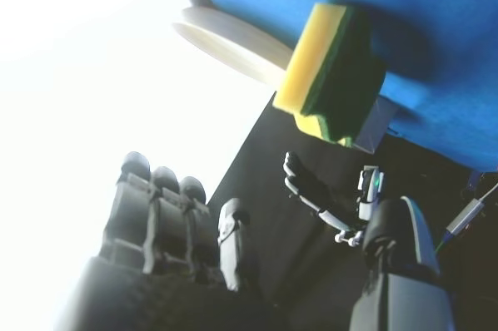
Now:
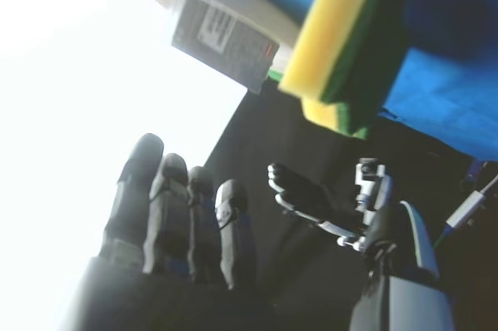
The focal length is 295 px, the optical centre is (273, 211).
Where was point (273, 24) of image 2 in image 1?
[276, 54]
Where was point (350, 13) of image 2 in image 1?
[324, 48]
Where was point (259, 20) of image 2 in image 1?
[264, 51]
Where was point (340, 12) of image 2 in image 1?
[317, 47]
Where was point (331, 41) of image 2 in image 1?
[311, 69]
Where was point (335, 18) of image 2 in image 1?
[314, 52]
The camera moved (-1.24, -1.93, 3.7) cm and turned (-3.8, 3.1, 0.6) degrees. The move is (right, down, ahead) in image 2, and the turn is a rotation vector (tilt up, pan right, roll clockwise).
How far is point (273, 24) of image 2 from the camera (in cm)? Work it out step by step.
Same point in image 1: (276, 54)
Lens distortion: too large to triangulate
Depth by eye ≈ 21.0 cm
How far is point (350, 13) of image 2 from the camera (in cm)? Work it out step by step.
Same point in image 1: (324, 48)
Lens distortion: too large to triangulate
Depth by eye ≈ 11.5 cm
